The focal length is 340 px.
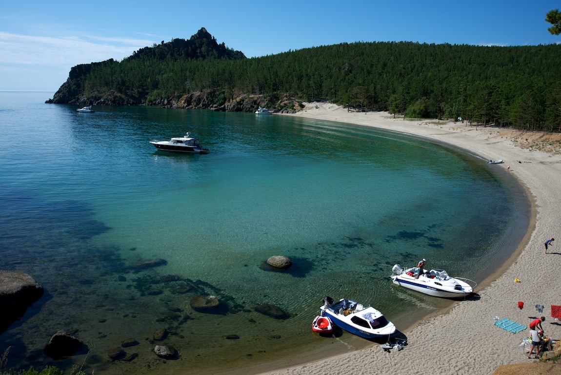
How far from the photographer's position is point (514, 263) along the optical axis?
90.9 ft

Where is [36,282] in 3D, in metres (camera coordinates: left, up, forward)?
(16.08, -6.28, 22.52)

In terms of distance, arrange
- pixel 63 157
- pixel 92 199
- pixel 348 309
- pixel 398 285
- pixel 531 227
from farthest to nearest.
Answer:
pixel 63 157
pixel 92 199
pixel 531 227
pixel 398 285
pixel 348 309

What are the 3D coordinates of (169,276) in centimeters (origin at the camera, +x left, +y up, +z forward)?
(823, -657, 2523)

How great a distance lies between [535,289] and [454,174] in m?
39.6

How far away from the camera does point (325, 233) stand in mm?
34031

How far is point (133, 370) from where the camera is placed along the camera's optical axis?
16547mm

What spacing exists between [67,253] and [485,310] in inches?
1231

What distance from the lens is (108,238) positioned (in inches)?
1235

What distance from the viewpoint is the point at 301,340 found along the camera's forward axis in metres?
19.2

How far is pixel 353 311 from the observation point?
67.3 feet

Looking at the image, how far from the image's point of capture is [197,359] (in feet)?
57.5

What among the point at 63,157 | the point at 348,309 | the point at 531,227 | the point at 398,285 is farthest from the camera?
the point at 63,157

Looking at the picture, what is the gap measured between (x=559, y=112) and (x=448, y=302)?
77.8 m

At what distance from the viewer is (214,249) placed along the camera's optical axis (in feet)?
97.8

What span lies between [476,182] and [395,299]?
4002 cm

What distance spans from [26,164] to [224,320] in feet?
189

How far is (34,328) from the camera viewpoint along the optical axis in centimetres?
1925

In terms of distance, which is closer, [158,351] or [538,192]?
[158,351]

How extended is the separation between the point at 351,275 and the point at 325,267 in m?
2.18

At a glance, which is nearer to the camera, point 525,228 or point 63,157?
point 525,228

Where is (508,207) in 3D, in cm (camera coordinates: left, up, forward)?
(-2833, -246, 4256)
